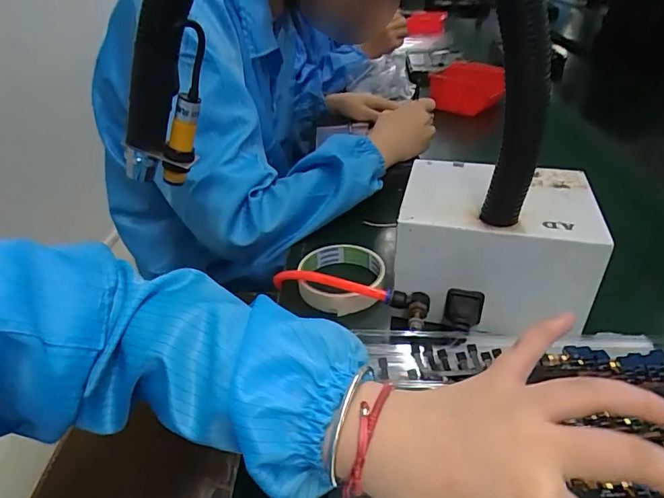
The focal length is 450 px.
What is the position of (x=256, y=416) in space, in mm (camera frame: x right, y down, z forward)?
(-36, 80, 217)

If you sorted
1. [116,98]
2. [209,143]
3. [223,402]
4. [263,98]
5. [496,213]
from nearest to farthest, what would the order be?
[223,402]
[496,213]
[209,143]
[116,98]
[263,98]

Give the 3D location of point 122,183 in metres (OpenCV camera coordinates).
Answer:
(-0.300, -0.094, 0.652)

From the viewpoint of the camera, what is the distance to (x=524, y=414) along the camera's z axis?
197 mm

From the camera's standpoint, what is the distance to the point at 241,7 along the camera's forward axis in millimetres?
547

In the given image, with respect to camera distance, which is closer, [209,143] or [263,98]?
[209,143]

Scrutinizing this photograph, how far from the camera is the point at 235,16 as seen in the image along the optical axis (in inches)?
20.96

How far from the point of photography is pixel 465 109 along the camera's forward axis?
2.742 feet

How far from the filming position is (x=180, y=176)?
1.130 feet

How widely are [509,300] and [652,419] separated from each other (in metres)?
0.172

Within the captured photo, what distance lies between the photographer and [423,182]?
407 millimetres

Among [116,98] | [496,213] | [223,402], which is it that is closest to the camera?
[223,402]

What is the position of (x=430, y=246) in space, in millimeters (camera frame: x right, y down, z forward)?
(78, -2, 360)

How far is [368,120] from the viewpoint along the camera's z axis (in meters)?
0.750

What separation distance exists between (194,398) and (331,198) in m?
0.307

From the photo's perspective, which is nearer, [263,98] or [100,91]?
[100,91]

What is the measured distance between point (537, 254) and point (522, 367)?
0.140 metres

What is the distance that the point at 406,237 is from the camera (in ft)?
1.190

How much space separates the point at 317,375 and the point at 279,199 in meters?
0.316

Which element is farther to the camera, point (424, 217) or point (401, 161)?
point (401, 161)

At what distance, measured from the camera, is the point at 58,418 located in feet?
0.860

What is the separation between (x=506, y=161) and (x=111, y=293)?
0.899ft

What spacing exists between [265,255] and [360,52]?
566 mm
